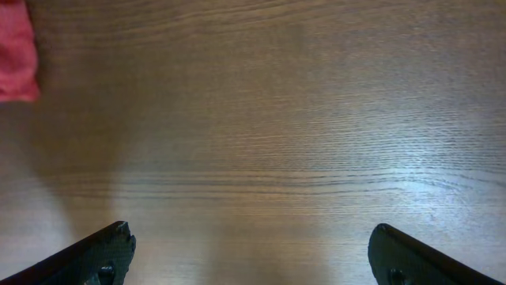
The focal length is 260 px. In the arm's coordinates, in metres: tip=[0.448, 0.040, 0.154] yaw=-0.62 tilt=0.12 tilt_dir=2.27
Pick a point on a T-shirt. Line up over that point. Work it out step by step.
T-shirt: at (16, 55)
Spot straight below the gripper: (271, 112)
Offset right in the image ≈ -0.244 m
Offset up in the image ≈ 0.049 m
Image right, in the arm's axes = (cos(yaw), sin(yaw)) = (cos(-0.62), sin(-0.62)) = (0.814, -0.581)
Image up, in the arm's axes = (-sin(yaw), cos(yaw)) = (0.581, 0.814)
Move = offset right * image right + offset up * image up = -0.244 * (0.814, -0.581) + 0.049 * (0.581, 0.814) = (-0.170, 0.182) m
Target = tip + move = (0.448, 0.040) + (-0.170, 0.182) = (0.278, 0.222) m
Length of the move = sqrt((-0.170)^2 + 0.182^2) = 0.249 m
Lined up to begin with (within 0.02 m)? 0.249 >= 0.02, so no
